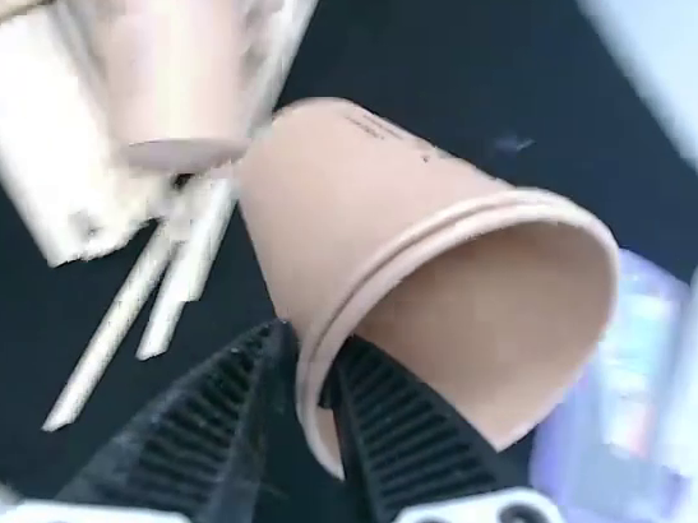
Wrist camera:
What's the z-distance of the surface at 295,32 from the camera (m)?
Close to 0.313 m.
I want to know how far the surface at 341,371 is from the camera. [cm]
11.8 cm.
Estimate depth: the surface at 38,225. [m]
I'd say 0.239 m.
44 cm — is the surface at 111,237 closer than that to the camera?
Yes.
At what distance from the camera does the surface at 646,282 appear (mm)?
It's 484 mm away.
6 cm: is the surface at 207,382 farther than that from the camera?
Yes.
